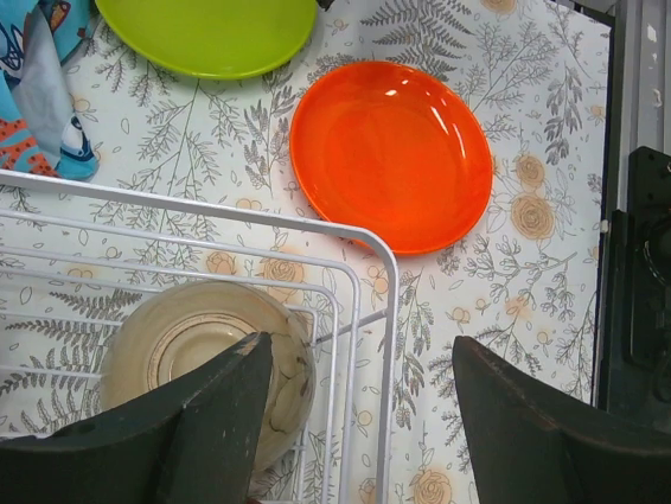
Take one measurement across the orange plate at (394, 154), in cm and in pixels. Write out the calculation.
Real span ≈ 15.2 cm
Edge pixels: (297, 108), (488, 202)
Span in the image = √((488 - 297)² + (202 - 108)²) = 213 px
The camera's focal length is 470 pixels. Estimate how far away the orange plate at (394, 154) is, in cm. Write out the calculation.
Distance = focal length × real span / span in the image = 470 × 15.2 / 213 = 33.5 cm
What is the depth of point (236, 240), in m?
0.304
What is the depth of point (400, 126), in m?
0.353
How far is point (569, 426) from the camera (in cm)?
7.6
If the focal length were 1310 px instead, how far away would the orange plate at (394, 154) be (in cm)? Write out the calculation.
Distance = focal length × real span / span in the image = 1310 × 15.2 / 213 = 93.5 cm
